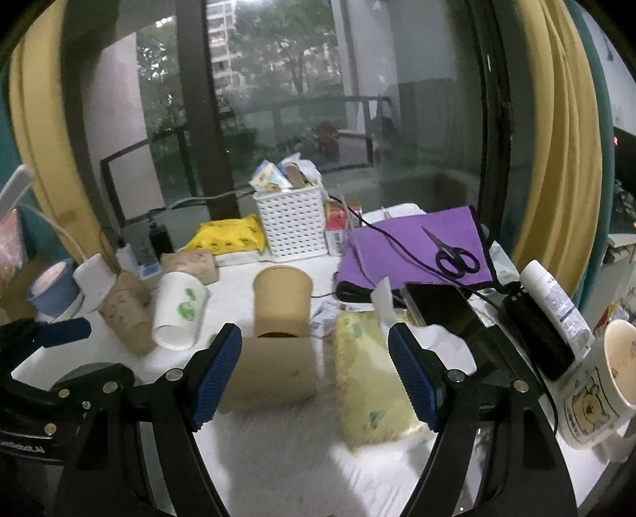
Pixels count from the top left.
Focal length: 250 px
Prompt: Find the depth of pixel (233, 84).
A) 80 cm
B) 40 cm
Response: B) 40 cm

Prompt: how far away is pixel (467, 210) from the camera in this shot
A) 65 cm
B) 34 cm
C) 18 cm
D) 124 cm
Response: B) 34 cm

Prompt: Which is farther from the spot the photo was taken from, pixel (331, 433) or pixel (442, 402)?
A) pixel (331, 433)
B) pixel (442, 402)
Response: A) pixel (331, 433)

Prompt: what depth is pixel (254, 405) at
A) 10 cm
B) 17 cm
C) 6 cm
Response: B) 17 cm

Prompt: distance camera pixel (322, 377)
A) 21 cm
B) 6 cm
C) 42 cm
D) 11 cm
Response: A) 21 cm

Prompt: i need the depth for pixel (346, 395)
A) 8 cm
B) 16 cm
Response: B) 16 cm

